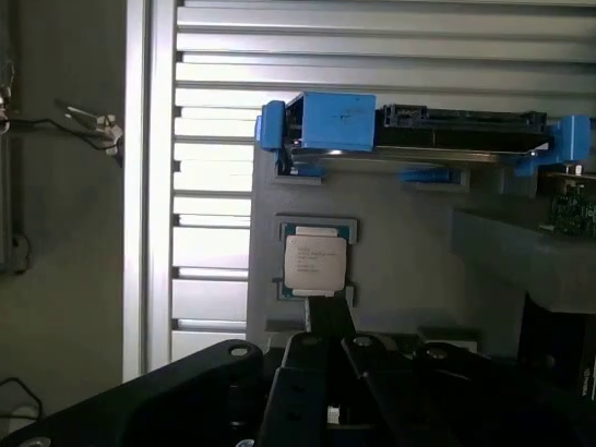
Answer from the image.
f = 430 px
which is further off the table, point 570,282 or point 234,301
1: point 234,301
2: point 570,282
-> 2: point 570,282
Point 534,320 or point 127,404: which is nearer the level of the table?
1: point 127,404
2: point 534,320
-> 2: point 534,320
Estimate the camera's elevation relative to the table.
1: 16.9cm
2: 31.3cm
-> 2: 31.3cm
